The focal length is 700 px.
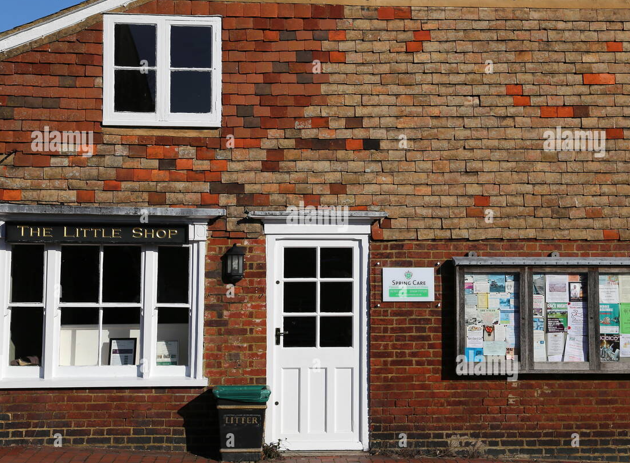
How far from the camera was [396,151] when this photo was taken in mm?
8217

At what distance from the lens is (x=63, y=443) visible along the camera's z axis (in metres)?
7.73

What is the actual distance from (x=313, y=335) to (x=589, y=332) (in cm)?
316

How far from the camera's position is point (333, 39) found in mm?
8329

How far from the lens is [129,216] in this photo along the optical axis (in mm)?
7835

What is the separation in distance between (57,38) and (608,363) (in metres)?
7.35

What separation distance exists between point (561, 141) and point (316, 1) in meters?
3.34

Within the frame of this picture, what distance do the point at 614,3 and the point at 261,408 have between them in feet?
20.7

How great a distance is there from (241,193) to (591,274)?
4.12 m

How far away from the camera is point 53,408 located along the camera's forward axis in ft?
25.5

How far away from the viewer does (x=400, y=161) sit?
820cm

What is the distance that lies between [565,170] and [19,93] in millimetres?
6381

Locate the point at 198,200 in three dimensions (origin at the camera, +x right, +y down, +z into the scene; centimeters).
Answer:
(-134, -36, 804)

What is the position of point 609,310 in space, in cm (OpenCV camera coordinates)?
(340, 91, 807)

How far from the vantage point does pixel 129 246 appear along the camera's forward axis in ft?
26.4

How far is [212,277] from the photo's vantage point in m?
7.99

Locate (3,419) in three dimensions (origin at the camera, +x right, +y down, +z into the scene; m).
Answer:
(-3.43, 2.07, 7.70)

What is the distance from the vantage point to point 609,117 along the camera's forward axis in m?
8.31
